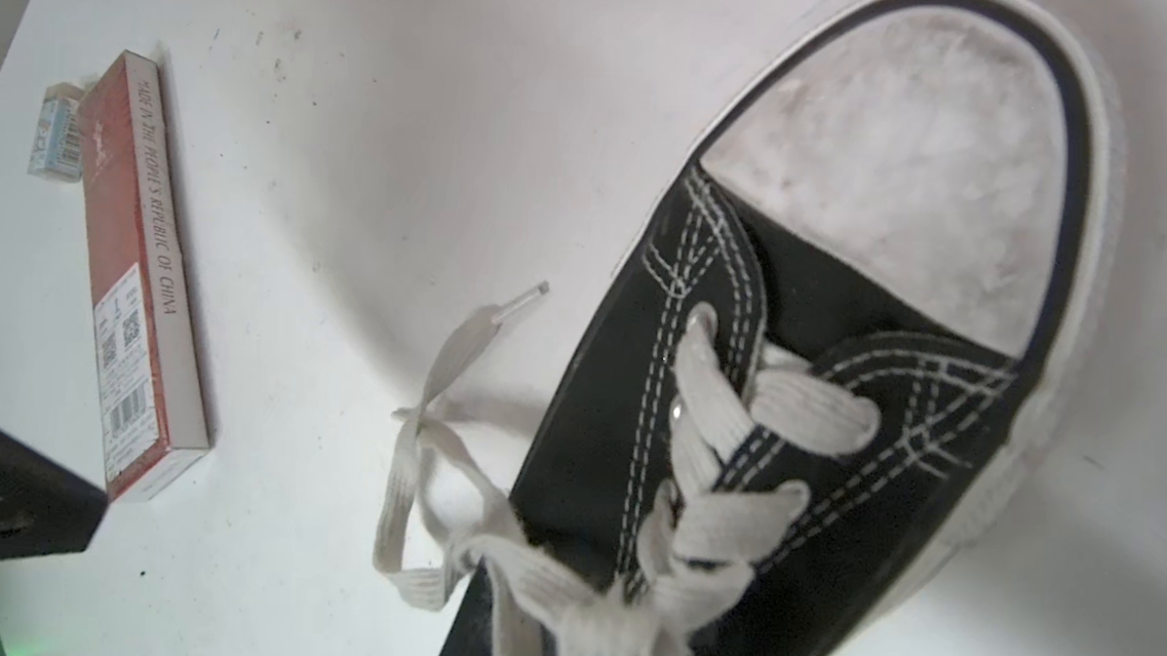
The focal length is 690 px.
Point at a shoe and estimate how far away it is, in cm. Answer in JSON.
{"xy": [799, 421], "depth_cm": 11.3}
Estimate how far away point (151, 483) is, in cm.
26.9
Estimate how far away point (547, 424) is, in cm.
16.0
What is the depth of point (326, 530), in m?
0.227
